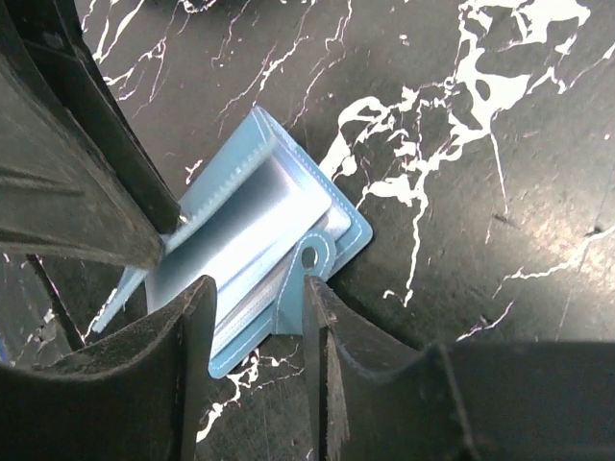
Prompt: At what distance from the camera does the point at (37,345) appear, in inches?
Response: 11 in.

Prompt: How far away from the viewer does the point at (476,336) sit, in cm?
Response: 15 cm.

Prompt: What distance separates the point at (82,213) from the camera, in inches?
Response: 5 in.

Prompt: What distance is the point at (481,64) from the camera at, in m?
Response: 0.17 m.

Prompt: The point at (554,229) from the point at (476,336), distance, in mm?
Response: 46 mm.

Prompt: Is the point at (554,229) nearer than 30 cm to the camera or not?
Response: Yes.

